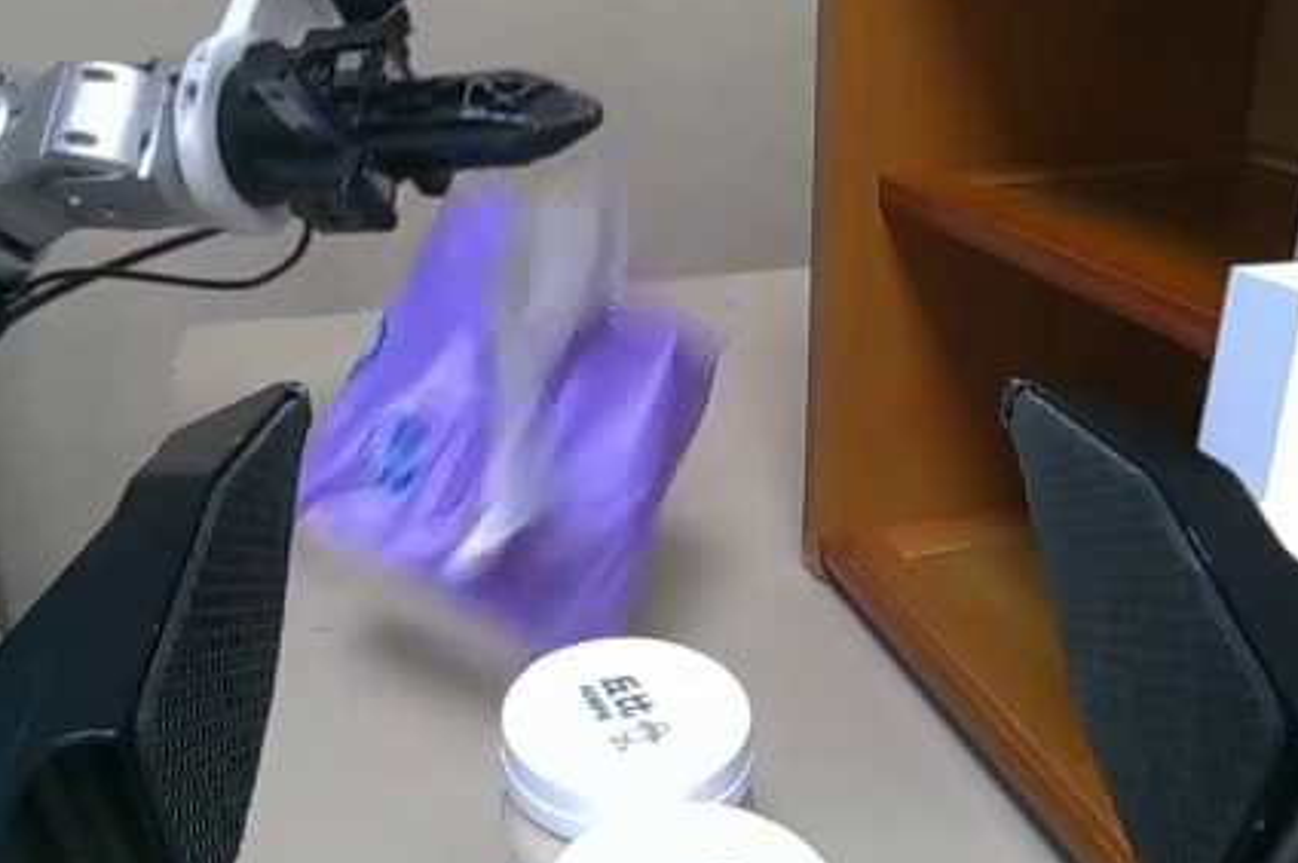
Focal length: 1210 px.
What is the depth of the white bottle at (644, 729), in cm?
26.2
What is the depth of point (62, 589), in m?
0.078
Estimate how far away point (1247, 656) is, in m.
0.072
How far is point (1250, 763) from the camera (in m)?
0.070
